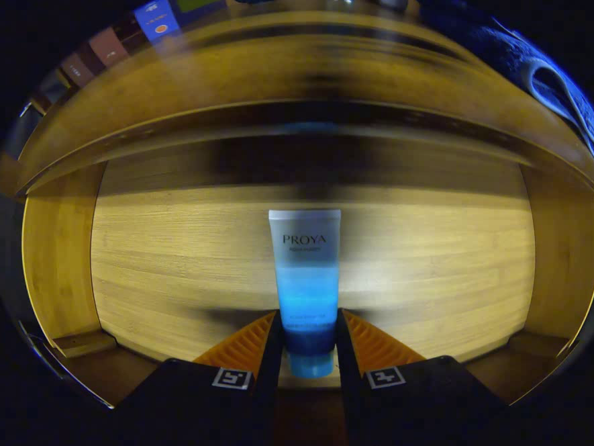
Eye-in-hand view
- Say which is nearer to the lens: the spot at pixel column 286, row 231 or the spot at pixel column 358, row 228.
- the spot at pixel column 286, row 231
- Is the spot at pixel column 294, row 384 more distant from the camera than 9 inches?
- no
- So how far away from us is the spot at pixel column 245, row 179 in this picture?
- roughly 5.0 inches
- What is the true 3D distance from the spot at pixel column 294, row 384 to the spot at pixel column 286, row 231?
- roughly 5.9 inches
- Where along the depth axis is the spot at pixel column 195, row 290, counting from the camera?
- roughly 5.2 inches
- camera to the spot at pixel column 419, row 328 distance pls
- roughly 4.8 inches
- How far away does the spot at pixel column 207, row 163 sit from the point where this was shot?
- roughly 5.1 inches
